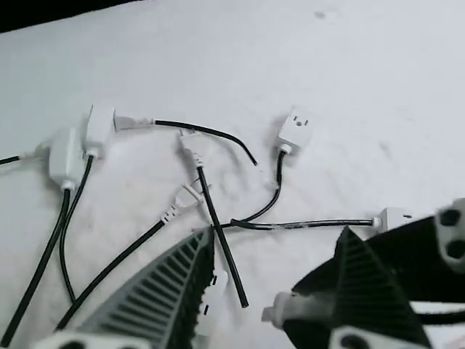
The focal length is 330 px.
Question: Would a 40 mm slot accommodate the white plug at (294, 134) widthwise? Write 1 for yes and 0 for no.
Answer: 1

